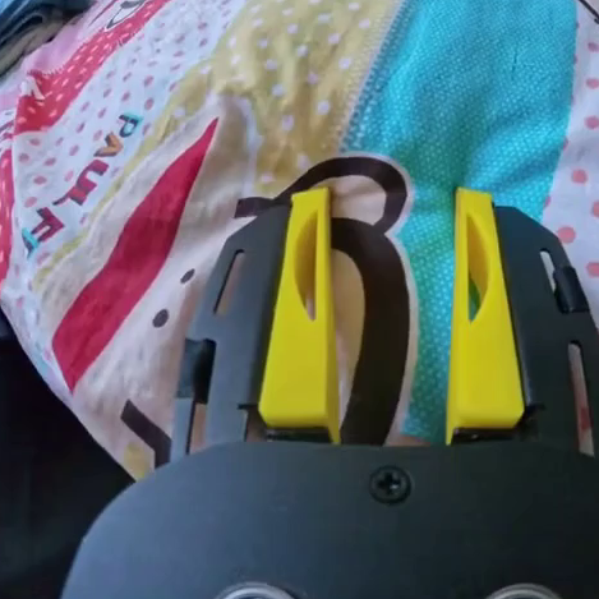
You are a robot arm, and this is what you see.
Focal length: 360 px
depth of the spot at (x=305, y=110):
17.0 cm
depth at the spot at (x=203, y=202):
17.4 cm
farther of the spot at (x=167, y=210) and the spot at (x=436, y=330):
the spot at (x=167, y=210)
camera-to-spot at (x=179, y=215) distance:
17.7 cm
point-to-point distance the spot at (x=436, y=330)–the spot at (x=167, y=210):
14.1 cm
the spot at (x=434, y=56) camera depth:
15.4 cm
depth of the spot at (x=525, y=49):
14.1 cm
